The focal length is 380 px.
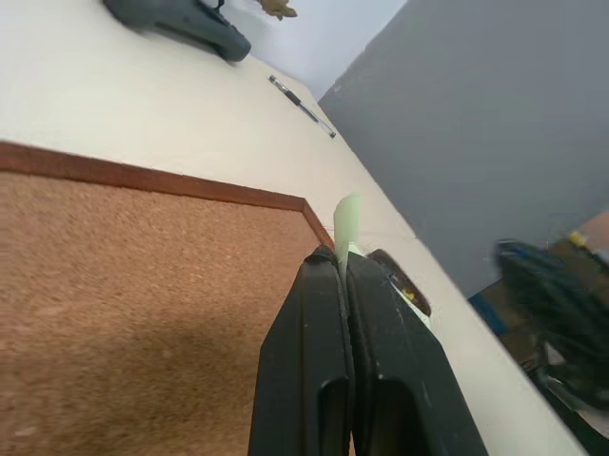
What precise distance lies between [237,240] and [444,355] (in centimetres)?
20.3

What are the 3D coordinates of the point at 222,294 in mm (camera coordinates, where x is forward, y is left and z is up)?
(210, 46, -35)

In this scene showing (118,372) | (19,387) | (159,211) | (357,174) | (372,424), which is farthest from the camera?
(357,174)

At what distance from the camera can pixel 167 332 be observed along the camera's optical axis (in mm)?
170

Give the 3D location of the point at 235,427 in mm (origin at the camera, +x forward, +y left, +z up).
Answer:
(163, 30, -85)

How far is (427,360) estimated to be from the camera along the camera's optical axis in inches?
2.45

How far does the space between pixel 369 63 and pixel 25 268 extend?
2.497 feet

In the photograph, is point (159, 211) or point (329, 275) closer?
point (329, 275)

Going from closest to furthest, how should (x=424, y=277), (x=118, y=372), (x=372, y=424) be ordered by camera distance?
1. (x=372, y=424)
2. (x=118, y=372)
3. (x=424, y=277)

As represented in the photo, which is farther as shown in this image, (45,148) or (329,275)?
(45,148)

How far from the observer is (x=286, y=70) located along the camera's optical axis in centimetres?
71.8

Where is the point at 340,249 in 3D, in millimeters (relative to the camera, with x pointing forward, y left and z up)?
(91, -8, -4)

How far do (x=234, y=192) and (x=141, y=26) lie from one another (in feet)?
0.727

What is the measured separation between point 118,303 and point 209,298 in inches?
1.96

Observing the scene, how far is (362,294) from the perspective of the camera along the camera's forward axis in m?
0.073

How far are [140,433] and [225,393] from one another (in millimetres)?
41

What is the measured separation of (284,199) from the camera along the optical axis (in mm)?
335

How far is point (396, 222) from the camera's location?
1.923ft

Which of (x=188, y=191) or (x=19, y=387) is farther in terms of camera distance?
(x=188, y=191)

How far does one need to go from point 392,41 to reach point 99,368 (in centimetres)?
78.2

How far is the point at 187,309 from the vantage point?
18.6 centimetres

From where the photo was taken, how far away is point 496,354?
49.8 cm

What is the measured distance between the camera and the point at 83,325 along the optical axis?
0.478 ft
